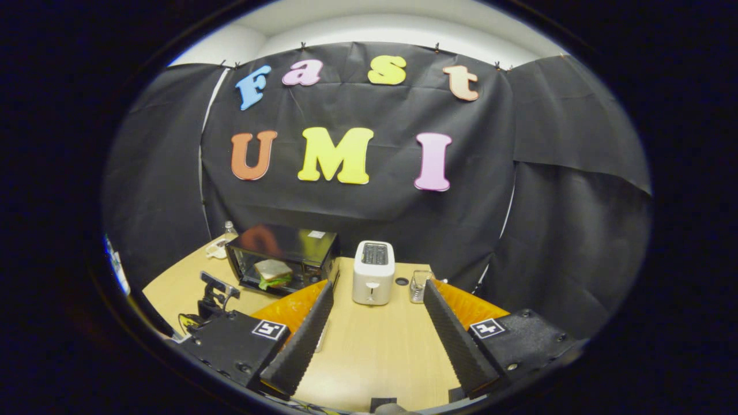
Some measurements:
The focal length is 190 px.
the depth at pixel <380, 194>? I need it in mm. Reply in plain English.
Answer:
Pixel <380, 194> lies at roughly 836 mm from the camera.
What's the range from the camera to pixel <233, 116>? I need it in mm. Reply in plain English.
Answer:
Pixel <233, 116> has a depth from the camera of 723 mm.
Camera distance of pixel <273, 295>? I need it in mm. Reply in plain English.
Answer:
From the lens, pixel <273, 295> is about 510 mm away.
Report the depth value at pixel <452, 132>. I need it in mm. Reply in plain English.
Answer:
The range from the camera to pixel <452, 132> is 734 mm.
What depth does the camera see pixel <312, 163> at? I need it in mm. Reply in plain English.
Answer:
Pixel <312, 163> appears at a camera distance of 831 mm.
Give the 3D distance separating pixel <452, 132> and pixel <323, 112>. I need it in mm. Reply in plain English.
Answer:
The segment joining pixel <452, 132> and pixel <323, 112> has a length of 626 mm.
How far is pixel <323, 112> from where the picture was taken? I need it in mm. Reply in plain English.
Answer:
In camera coordinates, pixel <323, 112> has a depth of 765 mm.
